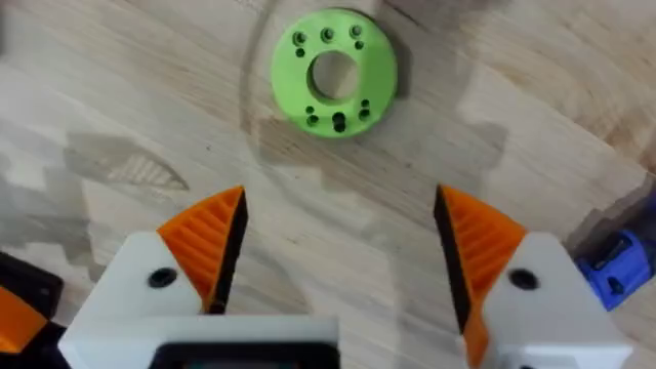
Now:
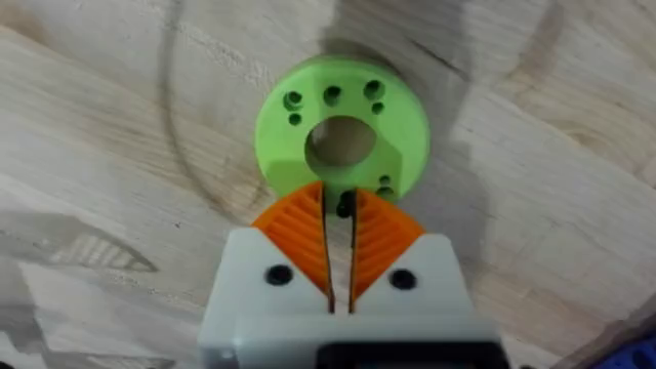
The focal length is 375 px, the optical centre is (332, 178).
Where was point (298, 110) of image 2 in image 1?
[303, 45]
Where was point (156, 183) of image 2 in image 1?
[195, 112]
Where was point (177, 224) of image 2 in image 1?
[208, 147]
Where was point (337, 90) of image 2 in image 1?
[331, 32]
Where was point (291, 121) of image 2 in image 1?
[297, 54]
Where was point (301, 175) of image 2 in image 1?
[304, 100]
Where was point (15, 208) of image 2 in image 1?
[86, 131]
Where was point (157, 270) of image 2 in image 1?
[189, 188]
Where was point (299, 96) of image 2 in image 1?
[304, 35]
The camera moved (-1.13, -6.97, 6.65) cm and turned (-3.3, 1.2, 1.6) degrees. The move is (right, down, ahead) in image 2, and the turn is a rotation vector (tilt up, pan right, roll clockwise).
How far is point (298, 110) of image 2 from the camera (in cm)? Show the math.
Match in image 1: (303, 45)
Lens distortion: small
With the camera's turn undone = (303, 45) rotated by (3.3, -1.2, -1.6) degrees = (290, 21)
Shift in y = 21 − 110 = -89 px
Pixels from centre = 21 − 178 = -157 px
Depth = (focal length × move down − pixels from centre × move ahead) ÷ shift = (375 × (-6.97) − (-157) × 6.65) ÷ (-89) = (-2613.75 − (-1044.05)) ÷ (-89) = -1569.7 ÷ (-89) = 17.6 cm
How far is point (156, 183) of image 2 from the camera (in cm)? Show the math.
Match in image 1: (195, 112)
Lens distortion: small
With the camera's turn undone = (195, 112) rotated by (3.3, -1.2, -1.6) degrees = (182, 93)
Shift in y = 93 − 183 = -90 px
Pixels from centre = 93 − 178 = -85 px
Depth = (focal length × move down − pixels from centre × move ahead) ÷ shift = (375 × (-6.97) − (-85) × 6.65) ÷ (-90) = (-2613.75 − (-565.25)) ÷ (-90) = -2048.5 ÷ (-90) = 22.8 cm
